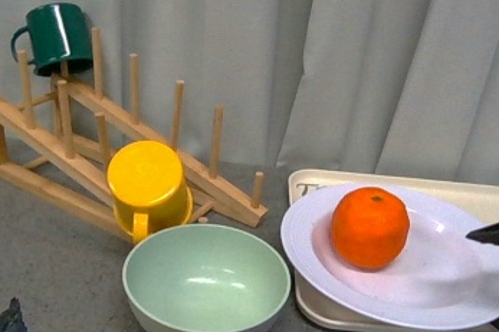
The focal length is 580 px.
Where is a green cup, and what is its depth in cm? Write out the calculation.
Location: (58, 33)
Edges: (48, 5), (53, 74)
Span in the image = sqrt((53 - 48)**2 + (74 - 5)**2) = 69 px
True span ~ 8.0 cm
Depth = focal length * true span / span in the image = 580 * 8.0 / 69 = 67.2 cm
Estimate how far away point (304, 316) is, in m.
0.522
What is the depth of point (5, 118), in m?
0.634
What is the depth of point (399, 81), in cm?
69.0
